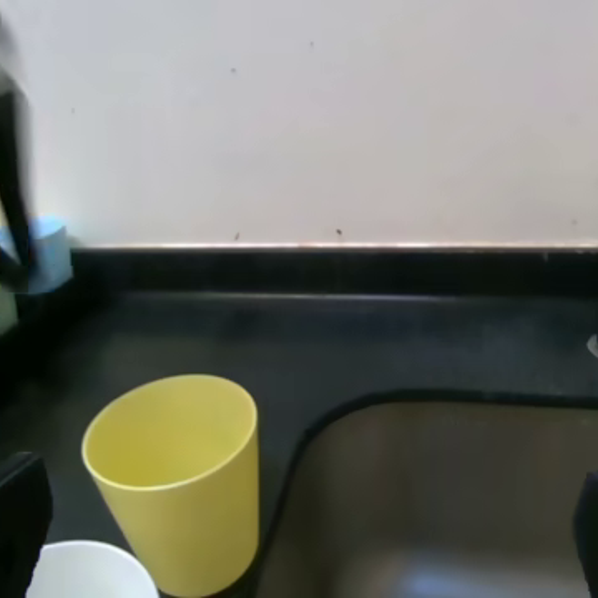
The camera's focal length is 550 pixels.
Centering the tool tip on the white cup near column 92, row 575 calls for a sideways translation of 8 centimeters left.
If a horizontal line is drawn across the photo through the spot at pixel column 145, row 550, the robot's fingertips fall above it.
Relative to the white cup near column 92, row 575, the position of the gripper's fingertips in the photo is higher.
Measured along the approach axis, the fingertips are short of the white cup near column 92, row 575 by 5 centimeters.
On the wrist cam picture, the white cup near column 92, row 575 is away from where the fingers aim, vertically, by 10 centimeters down.
